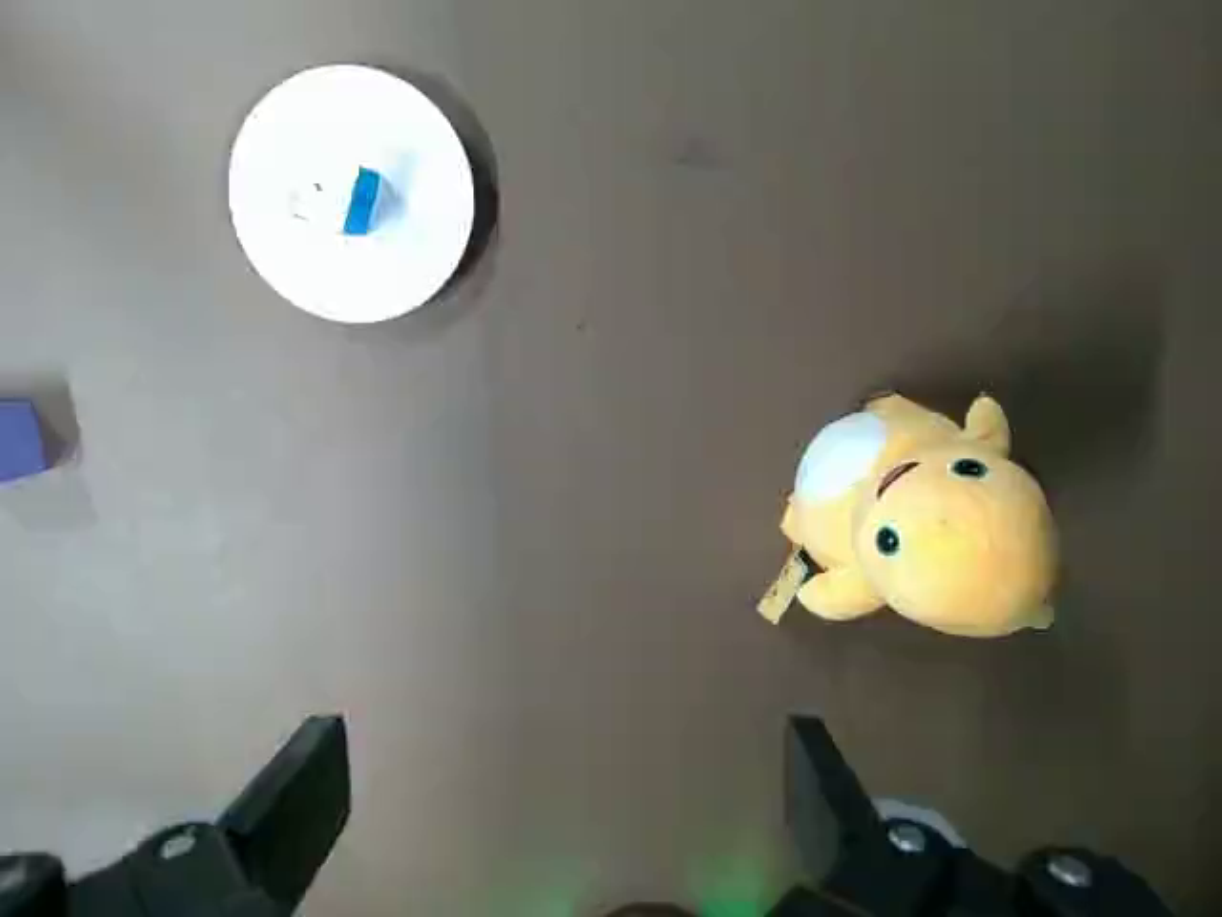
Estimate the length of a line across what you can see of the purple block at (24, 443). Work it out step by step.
Physical span ≈ 6.0 cm
Opposite edges: (24, 402), (24, 476)
Span in the image = 476 - 402 = 74 px
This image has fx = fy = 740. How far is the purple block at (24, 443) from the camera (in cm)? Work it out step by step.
Depth = focal length · physical span / span in the image = 740 · 6.0 / 74 = 60.0 cm
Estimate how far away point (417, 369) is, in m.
0.594
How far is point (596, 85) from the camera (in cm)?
55.2
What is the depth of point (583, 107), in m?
0.555
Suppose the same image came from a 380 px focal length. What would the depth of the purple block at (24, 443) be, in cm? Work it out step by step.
Depth = focal length · physical span / span in the image = 380 · 6.0 / 74 = 30.8 cm
